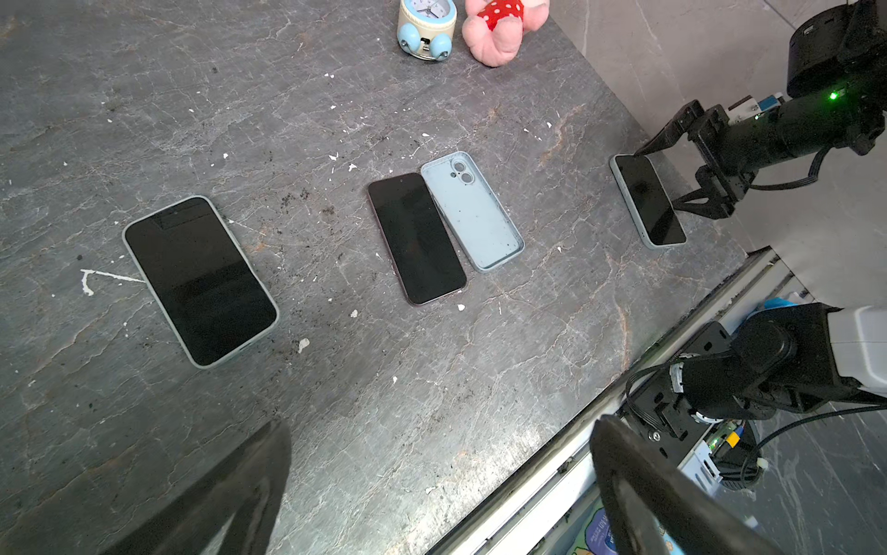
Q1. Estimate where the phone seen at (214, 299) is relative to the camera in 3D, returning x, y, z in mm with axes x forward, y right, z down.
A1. (275, -203, 30)

